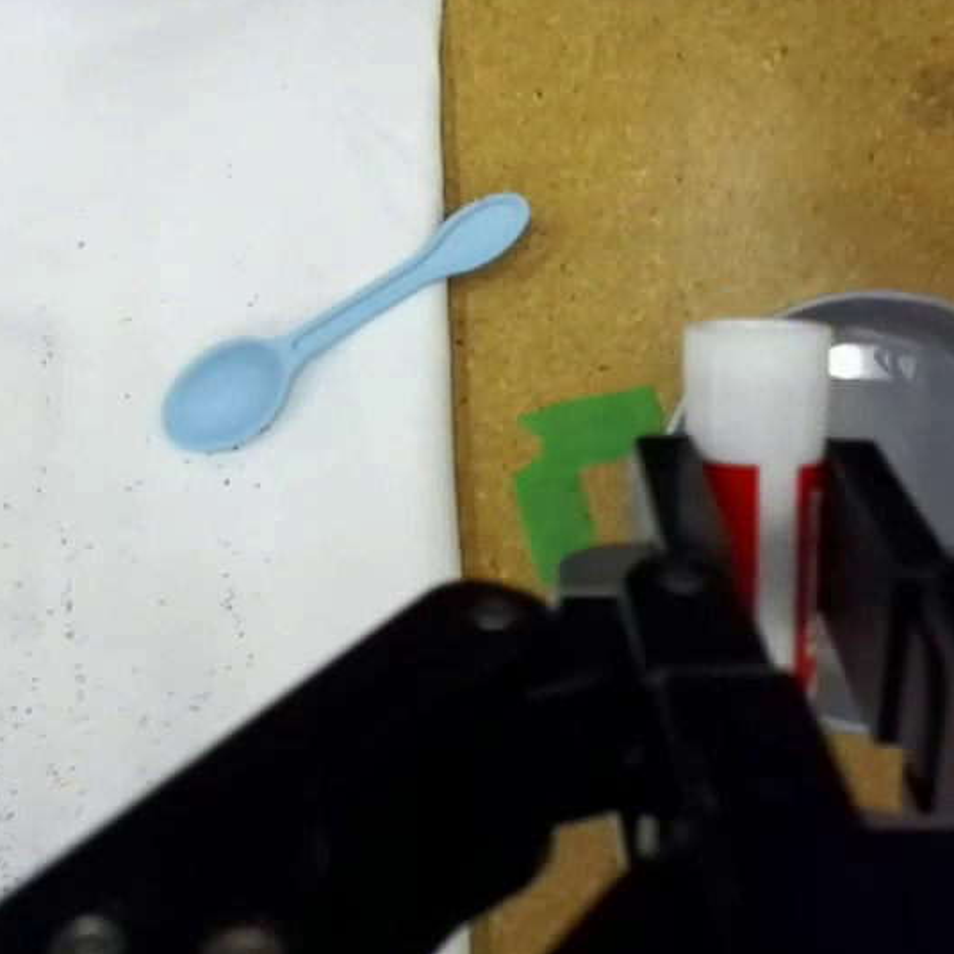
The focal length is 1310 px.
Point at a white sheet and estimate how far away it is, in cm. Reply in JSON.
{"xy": [82, 147], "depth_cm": 46.1}
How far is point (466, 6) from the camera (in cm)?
44.3
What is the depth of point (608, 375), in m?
0.43
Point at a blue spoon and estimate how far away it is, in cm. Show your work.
Location: (225, 396)
Opposite edges: (167, 435), (523, 198)
Size in the image = sqrt((523 - 167)^2 + (435 - 198)^2) = 428 px
Real size: about 14.8 cm
Distance from the camera = focal length * real size / size in the image = 1310 * 14.8 / 428 = 45.3 cm
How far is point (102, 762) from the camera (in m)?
0.45
